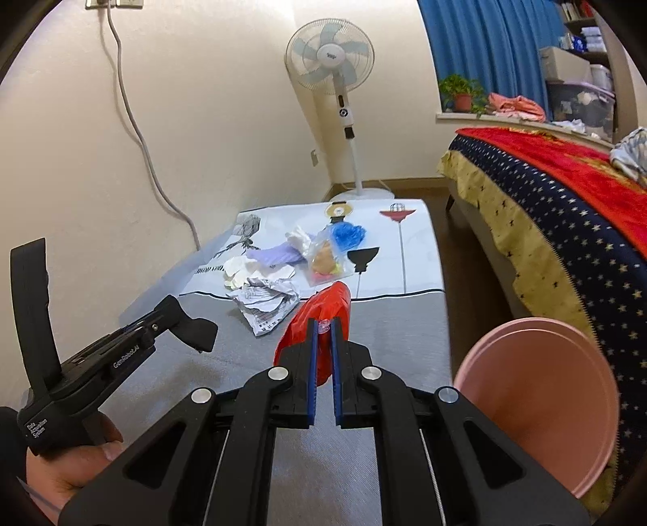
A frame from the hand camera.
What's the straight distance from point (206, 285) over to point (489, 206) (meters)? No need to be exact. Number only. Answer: 0.74
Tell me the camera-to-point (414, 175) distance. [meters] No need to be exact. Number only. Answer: 1.48
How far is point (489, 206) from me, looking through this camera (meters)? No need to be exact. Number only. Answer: 0.58
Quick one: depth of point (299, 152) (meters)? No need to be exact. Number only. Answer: 1.11
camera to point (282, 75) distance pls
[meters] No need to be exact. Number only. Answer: 0.90
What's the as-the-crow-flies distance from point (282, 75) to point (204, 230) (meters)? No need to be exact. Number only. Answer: 0.89
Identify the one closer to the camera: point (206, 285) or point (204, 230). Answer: point (206, 285)
